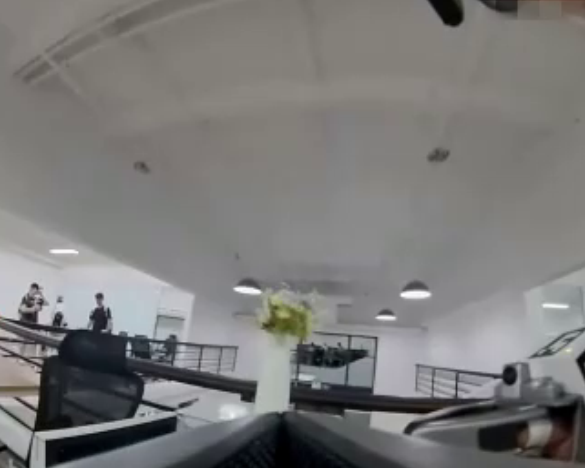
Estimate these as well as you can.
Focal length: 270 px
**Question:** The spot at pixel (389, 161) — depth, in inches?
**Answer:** 122.4 in, roughly.

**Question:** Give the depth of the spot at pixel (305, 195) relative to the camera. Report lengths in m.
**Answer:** Around 3.788 m.

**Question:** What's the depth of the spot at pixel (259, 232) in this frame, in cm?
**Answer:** Somewhere near 462.2 cm.

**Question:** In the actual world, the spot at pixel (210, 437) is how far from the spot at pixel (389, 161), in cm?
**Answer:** Just about 336.5 cm.

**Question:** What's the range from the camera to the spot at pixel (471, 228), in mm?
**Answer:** Estimated at 3691 mm.

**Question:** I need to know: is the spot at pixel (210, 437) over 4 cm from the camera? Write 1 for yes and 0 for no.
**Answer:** 1

